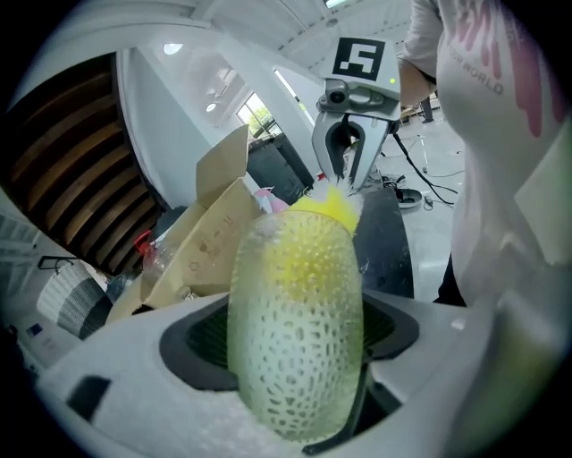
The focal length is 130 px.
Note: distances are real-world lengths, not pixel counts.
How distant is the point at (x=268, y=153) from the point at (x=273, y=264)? 127.1 cm.
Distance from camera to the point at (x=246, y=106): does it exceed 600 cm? Nope.
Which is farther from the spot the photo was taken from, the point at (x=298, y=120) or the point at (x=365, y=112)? The point at (x=298, y=120).
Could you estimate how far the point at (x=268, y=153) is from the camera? 112.7 cm.
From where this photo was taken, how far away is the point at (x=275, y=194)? 112.6 cm.
